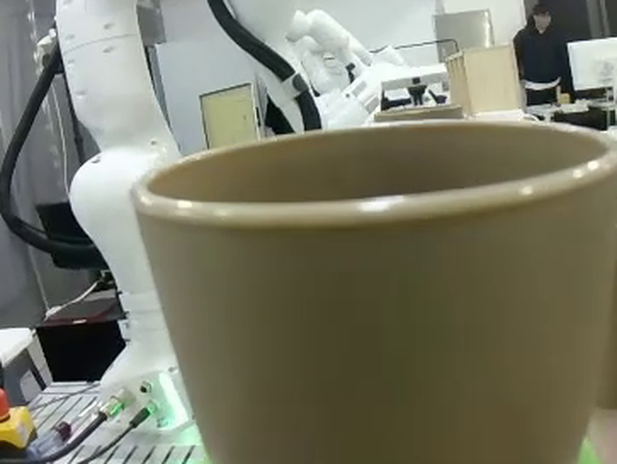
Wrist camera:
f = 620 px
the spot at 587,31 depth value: 5496 millimeters
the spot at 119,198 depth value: 711 millimeters
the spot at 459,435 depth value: 73 millimeters
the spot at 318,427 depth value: 74 millimeters
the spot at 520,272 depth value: 66 millimeters
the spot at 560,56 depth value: 5243 millimeters
